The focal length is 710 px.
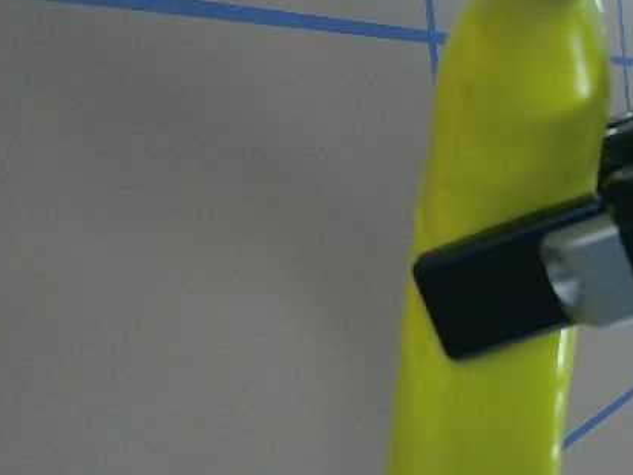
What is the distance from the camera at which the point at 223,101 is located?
1.395 ft

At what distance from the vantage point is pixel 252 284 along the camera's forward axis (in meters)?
0.437

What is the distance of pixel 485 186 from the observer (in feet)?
0.453

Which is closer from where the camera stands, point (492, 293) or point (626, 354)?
point (492, 293)

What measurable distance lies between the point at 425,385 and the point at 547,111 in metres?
0.061

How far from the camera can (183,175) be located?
40.5 centimetres

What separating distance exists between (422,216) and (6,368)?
0.255 meters

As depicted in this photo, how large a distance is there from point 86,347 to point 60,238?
0.184 feet

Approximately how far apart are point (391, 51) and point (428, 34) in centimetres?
5.2

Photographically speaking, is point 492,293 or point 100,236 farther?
point 100,236

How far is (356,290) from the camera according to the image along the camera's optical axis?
0.503m

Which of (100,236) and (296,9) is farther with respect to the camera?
(296,9)

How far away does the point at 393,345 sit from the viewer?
530 millimetres

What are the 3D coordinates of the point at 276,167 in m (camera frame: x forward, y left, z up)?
(0.453, 0.025, 0.044)

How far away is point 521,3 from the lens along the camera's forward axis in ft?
0.404

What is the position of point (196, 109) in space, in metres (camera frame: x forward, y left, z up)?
(0.412, 0.069, 0.074)

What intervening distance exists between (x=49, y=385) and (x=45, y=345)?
0.064 ft

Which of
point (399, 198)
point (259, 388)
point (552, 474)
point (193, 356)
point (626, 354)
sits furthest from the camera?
point (626, 354)

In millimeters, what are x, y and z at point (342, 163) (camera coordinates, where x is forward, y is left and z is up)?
(496, -18, 52)

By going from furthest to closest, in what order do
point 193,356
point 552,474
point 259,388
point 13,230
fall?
1. point 259,388
2. point 193,356
3. point 13,230
4. point 552,474

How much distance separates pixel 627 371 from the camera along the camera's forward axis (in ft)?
2.714

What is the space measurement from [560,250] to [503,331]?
2.0 centimetres

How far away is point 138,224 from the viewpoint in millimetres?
385
